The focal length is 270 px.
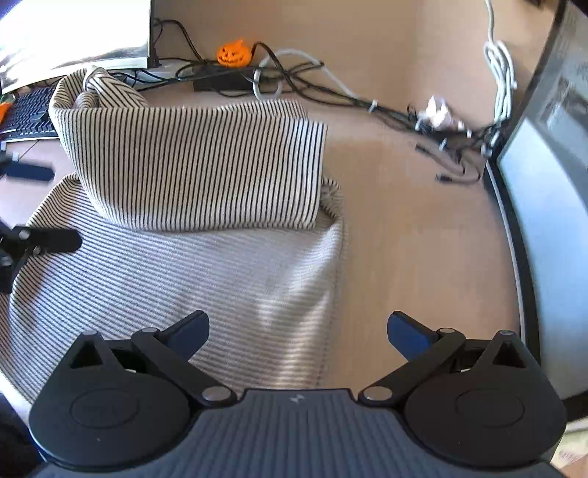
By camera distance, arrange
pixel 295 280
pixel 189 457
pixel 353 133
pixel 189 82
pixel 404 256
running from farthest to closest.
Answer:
pixel 189 82, pixel 353 133, pixel 404 256, pixel 295 280, pixel 189 457

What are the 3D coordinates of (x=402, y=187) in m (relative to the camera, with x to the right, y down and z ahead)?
(0.109, -0.064, 0.269)

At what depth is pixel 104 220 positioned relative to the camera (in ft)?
0.629

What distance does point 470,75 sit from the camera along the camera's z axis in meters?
0.273

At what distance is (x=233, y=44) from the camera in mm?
334

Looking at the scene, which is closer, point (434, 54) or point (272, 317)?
point (272, 317)

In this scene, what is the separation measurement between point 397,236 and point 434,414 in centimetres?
19.6

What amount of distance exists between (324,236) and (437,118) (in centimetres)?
26.7

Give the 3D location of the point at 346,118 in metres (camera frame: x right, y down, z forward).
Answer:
(0.063, -0.173, 0.334)

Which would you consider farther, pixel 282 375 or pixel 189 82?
pixel 189 82

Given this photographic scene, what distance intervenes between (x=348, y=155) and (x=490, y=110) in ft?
0.833

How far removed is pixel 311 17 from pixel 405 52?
143 mm

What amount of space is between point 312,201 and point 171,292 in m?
0.119

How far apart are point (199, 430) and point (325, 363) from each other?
0.126 metres

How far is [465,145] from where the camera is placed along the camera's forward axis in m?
0.323

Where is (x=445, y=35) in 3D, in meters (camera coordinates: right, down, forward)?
(0.199, -0.289, 0.245)

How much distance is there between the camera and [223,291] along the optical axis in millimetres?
173

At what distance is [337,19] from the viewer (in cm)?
28.3

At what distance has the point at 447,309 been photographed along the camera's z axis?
0.193m

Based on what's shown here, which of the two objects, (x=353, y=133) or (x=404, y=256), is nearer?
(x=404, y=256)

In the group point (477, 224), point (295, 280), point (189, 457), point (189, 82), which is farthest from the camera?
point (189, 82)

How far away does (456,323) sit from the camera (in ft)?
0.612

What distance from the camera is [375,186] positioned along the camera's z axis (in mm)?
261
